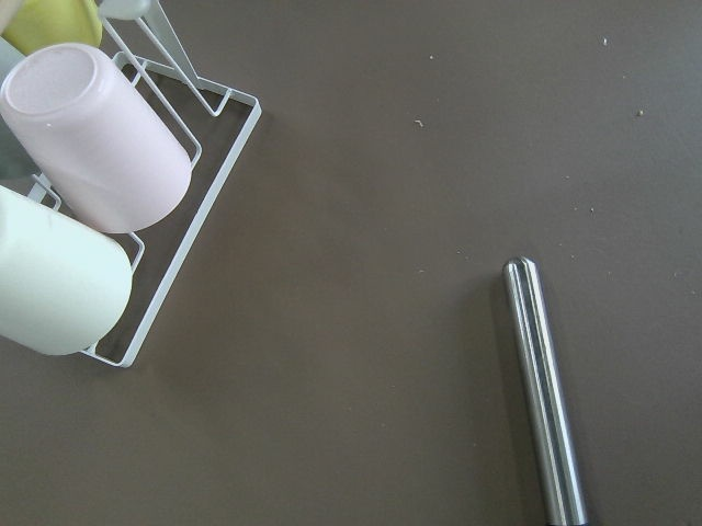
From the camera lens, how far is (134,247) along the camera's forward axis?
1.260 feet

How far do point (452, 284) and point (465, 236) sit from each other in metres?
0.039

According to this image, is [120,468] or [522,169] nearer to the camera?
[120,468]

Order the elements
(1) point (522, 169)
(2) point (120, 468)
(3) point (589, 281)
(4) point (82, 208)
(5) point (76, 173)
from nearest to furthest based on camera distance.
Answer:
(5) point (76, 173)
(4) point (82, 208)
(2) point (120, 468)
(3) point (589, 281)
(1) point (522, 169)

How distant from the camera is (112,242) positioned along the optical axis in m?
0.291

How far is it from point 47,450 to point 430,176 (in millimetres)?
337

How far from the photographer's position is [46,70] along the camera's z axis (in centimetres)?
24.4

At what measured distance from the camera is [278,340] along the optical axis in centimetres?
36.5

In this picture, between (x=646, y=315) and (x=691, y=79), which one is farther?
(x=691, y=79)

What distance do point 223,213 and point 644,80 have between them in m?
0.358

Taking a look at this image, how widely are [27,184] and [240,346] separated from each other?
216 millimetres

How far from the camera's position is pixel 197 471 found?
0.342 metres

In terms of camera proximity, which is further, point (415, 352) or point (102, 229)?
point (415, 352)

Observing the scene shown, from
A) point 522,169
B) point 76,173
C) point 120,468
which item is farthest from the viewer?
point 522,169

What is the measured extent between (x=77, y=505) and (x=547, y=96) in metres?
0.460

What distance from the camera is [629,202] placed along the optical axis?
387 mm

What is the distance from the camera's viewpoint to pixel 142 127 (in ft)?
0.871

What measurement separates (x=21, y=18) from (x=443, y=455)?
364mm

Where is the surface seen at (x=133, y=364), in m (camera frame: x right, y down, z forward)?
(-0.155, 0.070, 0.363)

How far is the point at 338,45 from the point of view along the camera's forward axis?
43.5 cm

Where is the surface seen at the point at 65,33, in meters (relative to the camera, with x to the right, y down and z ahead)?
(-0.175, -0.142, 0.310)

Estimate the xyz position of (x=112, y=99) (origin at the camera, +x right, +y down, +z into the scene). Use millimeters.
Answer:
(-115, -80, 244)

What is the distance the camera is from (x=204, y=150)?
408 millimetres
